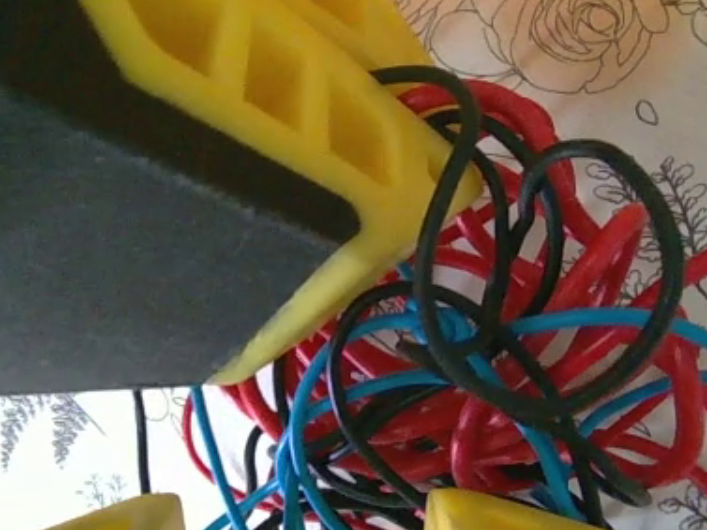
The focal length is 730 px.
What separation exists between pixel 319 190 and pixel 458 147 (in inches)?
0.75

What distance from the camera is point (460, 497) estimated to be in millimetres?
87

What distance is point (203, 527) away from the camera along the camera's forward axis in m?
0.15

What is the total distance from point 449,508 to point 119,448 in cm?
10.2

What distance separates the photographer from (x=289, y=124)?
0.07m

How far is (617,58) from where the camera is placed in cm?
12.5

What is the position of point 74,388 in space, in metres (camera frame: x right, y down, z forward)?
(-0.032, 0.014, 0.083)

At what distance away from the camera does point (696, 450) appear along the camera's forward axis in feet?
0.29

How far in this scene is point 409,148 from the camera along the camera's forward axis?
7.7 centimetres

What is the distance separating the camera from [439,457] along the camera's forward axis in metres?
0.10

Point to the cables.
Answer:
(499, 381)

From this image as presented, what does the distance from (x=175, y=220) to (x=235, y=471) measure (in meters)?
0.11

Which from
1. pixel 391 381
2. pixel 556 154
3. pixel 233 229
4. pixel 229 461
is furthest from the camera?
pixel 229 461

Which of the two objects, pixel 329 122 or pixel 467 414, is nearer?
pixel 329 122

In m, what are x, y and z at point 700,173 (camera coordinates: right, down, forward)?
(0.055, -0.015, 0.119)

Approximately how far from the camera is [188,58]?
62 millimetres

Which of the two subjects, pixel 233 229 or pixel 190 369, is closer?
pixel 233 229

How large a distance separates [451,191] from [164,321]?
31 mm
